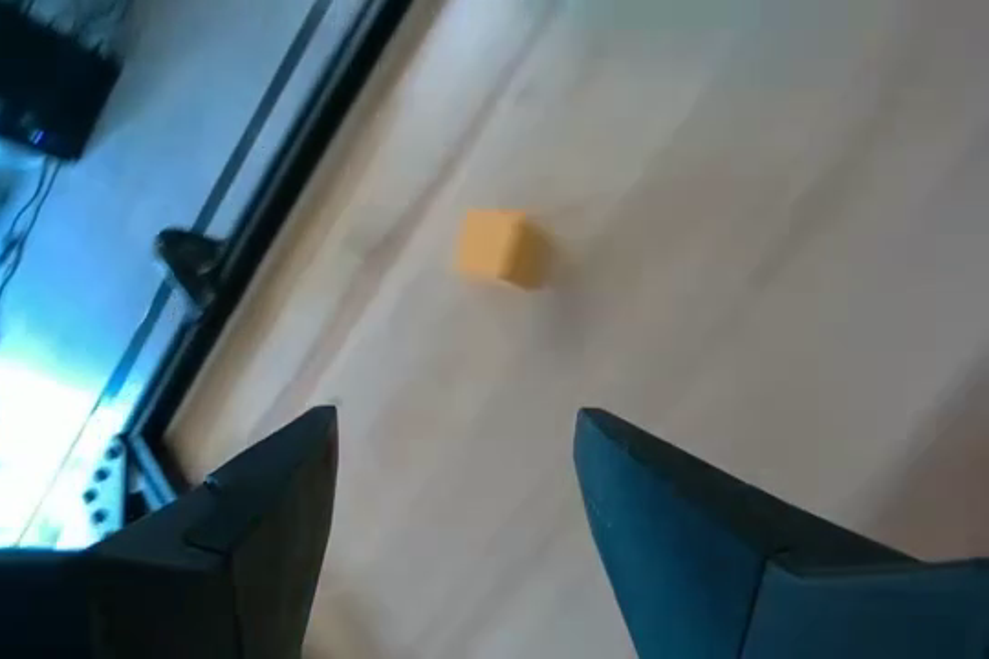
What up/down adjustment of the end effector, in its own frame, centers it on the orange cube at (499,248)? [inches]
up by 0.1 in
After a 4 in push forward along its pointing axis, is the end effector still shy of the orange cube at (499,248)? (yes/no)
yes
